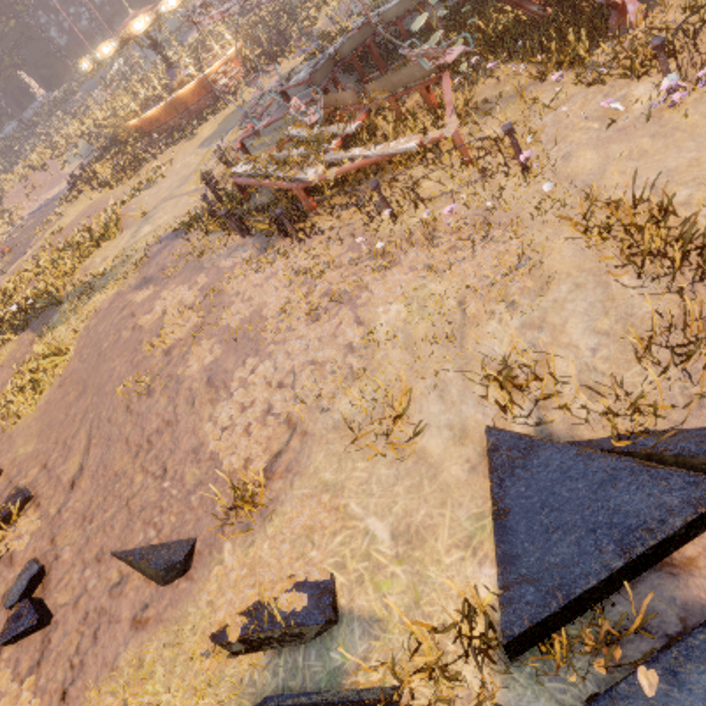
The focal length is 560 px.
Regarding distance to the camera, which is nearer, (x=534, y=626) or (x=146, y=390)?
(x=534, y=626)

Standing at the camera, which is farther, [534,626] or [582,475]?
[582,475]

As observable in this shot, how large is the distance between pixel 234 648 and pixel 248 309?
495cm

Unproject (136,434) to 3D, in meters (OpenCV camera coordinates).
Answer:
(-3.33, 1.20, 8.55)

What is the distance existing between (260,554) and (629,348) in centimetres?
405

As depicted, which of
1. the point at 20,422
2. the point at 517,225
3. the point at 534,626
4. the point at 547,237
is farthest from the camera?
the point at 20,422

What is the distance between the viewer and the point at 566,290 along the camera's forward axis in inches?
233

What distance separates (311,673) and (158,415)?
469 centimetres

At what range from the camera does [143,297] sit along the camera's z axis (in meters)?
11.8

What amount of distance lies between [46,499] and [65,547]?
1463 mm

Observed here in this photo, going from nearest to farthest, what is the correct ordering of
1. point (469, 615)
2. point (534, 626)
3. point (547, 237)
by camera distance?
point (534, 626) → point (469, 615) → point (547, 237)

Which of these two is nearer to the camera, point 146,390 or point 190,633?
point 190,633

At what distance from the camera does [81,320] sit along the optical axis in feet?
43.3

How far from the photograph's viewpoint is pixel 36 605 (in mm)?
7030

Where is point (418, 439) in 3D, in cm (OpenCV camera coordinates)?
(63, 83, 597)

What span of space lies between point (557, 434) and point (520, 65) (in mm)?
7286

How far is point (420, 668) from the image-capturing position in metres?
4.48

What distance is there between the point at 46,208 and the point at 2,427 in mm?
29035

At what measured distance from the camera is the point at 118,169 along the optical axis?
83.2 feet

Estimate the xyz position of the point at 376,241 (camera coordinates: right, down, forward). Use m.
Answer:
(0.32, -1.67, 8.11)

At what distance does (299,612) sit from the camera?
519cm

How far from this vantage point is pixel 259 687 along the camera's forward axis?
509cm

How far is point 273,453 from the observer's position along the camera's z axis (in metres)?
6.92
